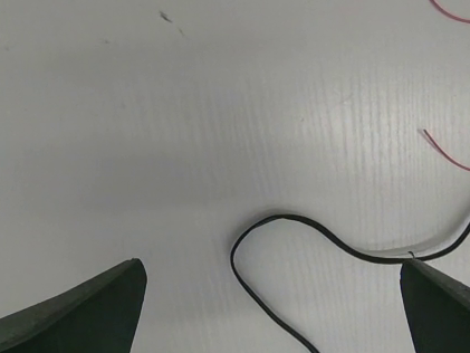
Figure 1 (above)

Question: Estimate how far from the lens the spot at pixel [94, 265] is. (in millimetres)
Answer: 255

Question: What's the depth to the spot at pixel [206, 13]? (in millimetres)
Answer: 235

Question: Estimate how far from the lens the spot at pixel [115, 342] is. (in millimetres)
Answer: 122

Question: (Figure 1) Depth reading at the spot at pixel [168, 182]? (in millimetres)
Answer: 246

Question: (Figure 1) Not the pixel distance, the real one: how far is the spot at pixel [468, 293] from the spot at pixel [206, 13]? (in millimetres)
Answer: 188

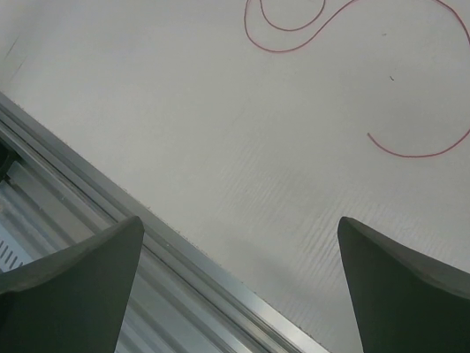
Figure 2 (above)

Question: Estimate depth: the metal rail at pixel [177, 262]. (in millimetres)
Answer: 334

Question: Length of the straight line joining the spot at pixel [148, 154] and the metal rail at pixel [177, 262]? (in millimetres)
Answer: 121

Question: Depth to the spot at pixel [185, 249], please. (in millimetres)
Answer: 334

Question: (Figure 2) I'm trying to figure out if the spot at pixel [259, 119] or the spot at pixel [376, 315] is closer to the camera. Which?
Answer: spot at pixel [376, 315]

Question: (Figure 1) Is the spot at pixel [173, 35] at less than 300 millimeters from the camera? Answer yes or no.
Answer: yes

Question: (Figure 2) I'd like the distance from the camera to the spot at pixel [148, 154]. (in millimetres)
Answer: 376

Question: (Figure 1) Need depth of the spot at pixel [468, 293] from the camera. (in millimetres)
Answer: 101

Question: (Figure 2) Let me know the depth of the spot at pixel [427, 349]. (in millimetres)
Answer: 77

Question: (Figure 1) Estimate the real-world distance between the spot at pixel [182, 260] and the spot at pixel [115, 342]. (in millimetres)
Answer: 129

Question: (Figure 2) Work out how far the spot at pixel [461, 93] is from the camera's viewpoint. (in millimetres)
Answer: 278

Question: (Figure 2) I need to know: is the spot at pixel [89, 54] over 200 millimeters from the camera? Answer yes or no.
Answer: yes

